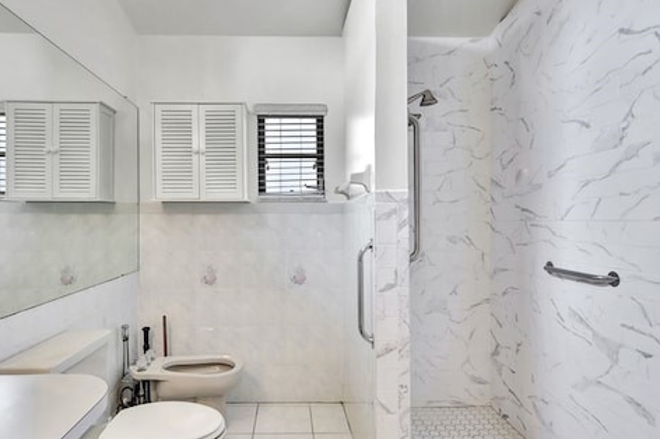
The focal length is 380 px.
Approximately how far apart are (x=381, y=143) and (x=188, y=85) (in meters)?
1.63

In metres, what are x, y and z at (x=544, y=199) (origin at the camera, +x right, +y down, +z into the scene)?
(1.15, -0.11, 2.18)

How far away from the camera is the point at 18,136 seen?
1360mm

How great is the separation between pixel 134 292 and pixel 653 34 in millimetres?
2989

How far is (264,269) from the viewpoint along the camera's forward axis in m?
2.65

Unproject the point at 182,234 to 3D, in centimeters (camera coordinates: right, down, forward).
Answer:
(-105, 10, 259)

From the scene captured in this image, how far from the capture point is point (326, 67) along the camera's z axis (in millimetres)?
2720

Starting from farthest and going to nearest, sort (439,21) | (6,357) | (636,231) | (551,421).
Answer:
1. (439,21)
2. (551,421)
3. (636,231)
4. (6,357)

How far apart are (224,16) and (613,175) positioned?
236cm

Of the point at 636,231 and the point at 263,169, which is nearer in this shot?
the point at 636,231

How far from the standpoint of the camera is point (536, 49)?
2272mm

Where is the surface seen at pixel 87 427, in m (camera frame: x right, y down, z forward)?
(-0.54, 0.46, 0.80)

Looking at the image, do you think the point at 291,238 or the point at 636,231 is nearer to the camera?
the point at 636,231

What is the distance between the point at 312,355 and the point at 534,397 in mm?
1342

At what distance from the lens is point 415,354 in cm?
266

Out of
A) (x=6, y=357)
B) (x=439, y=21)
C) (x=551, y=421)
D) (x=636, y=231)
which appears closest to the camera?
(x=6, y=357)

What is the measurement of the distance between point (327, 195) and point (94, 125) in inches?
58.9

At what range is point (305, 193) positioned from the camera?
2.68 meters

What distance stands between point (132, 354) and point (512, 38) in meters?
3.17

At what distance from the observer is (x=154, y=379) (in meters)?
2.15

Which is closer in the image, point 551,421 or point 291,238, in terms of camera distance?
point 551,421

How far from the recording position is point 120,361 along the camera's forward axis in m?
2.22

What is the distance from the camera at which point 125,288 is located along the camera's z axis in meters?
2.31
